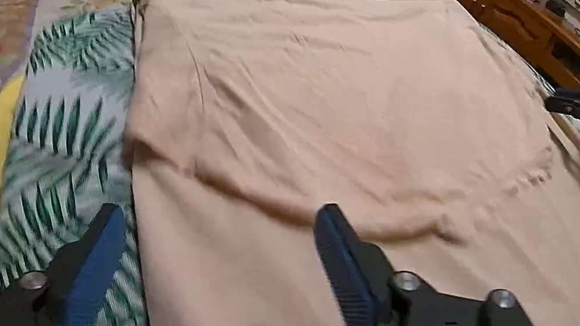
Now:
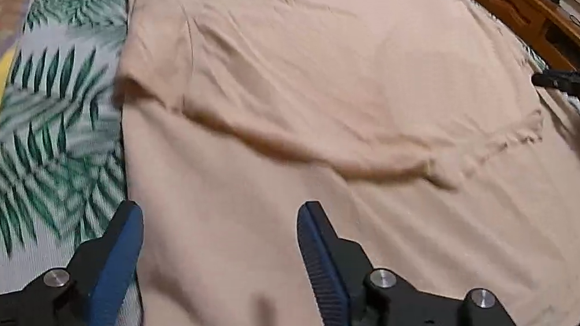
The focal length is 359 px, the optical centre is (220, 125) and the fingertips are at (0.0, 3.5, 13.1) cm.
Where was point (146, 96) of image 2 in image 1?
[156, 158]
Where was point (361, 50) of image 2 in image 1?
[373, 94]
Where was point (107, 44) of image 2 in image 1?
[114, 94]
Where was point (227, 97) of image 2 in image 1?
[238, 158]
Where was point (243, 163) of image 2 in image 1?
[255, 232]
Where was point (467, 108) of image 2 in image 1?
[479, 152]
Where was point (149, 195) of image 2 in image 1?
[163, 269]
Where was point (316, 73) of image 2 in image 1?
[328, 124]
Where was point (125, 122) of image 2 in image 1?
[136, 187]
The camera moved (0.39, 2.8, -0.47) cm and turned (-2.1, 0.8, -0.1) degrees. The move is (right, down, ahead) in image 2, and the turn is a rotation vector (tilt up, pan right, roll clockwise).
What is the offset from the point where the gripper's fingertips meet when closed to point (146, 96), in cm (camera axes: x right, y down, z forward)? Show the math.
Match in image 1: (156, 158)
Lens distortion: small
Corrected for the turn = (156, 158) rotated by (2.1, -0.8, 0.1) degrees = (151, 145)
Parallax in y = 145 − 96 = 49 px
Pixels from centre = 145 − 125 = 20 px
Depth = (focal length × move down − pixels from centre × move ahead) ÷ parallax = (359 × 2.8 − 20 × (-0.47)) ÷ 49 = (1005.2 − (-9.4)) ÷ 49 = 1014.6 ÷ 49 = 20.7 cm
Right of the camera = (x − centre x) × depth ÷ focal length = (146 − 220) × 20.7 ÷ 359 = -4.3 cm
Down from the camera = (y − centre y) × depth ÷ focal length = (96 − 125) × 20.7 ÷ 359 = -1.7 cm
Offset = (right, down, depth) − fingertips = (-4.3, -1.7, 20.7) − (0.0, 3.5, 13.1) = (-4.3, -5.2, 7.6) cm
Is that point where the fingertips would close? no
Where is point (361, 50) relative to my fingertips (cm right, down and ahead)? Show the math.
Match in image 1: (373, 94)
Lens distortion: too large to triangulate
Depth by eye ≈ 28.1 cm
Right of the camera ≈ 11.9 cm
Down from the camera ≈ -6.3 cm
Offset = (right, down, depth) − fingertips = (11.9, -6.3, 28.1) − (0.0, 3.5, 13.1) = (11.9, -9.8, 15.0) cm
Is that point where the fingertips would close? no
